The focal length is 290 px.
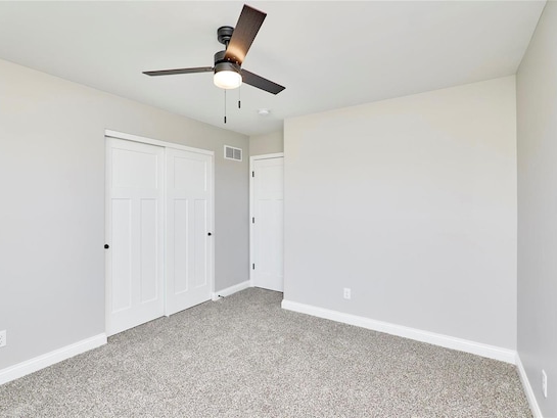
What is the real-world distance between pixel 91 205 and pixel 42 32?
4.71 ft

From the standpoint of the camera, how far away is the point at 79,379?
2.17 metres

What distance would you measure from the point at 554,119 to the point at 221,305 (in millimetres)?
3590

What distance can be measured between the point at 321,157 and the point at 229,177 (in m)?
1.49

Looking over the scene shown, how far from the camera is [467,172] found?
107 inches

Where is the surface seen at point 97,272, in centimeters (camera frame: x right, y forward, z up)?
(-175, 274, -61)

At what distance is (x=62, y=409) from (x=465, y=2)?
347cm

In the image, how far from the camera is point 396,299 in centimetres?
307

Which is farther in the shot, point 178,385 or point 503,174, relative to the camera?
point 503,174

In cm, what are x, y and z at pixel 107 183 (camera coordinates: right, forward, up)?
(-171, 285, 26)

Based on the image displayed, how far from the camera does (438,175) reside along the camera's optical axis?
9.34 feet

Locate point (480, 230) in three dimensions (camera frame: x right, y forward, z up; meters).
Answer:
(1.79, 2.66, -0.19)

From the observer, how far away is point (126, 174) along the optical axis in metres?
3.02

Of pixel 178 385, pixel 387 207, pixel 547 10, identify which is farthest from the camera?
pixel 387 207

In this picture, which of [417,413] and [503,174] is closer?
[417,413]

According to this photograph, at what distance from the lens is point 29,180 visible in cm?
226

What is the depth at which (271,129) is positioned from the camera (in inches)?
167

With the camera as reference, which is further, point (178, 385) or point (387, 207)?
point (387, 207)

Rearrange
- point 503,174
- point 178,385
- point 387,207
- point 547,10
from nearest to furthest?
point 547,10 → point 178,385 → point 503,174 → point 387,207

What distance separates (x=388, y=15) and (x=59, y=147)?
106 inches

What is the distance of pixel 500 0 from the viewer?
1.63 metres

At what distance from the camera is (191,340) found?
2822 millimetres

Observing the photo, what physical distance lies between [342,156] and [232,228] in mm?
1951
